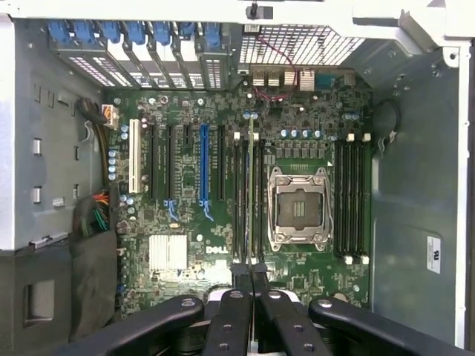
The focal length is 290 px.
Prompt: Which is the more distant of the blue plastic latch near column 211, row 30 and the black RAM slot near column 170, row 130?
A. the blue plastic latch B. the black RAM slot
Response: B

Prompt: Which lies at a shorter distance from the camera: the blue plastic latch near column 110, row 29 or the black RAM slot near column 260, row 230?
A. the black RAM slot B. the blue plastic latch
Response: B

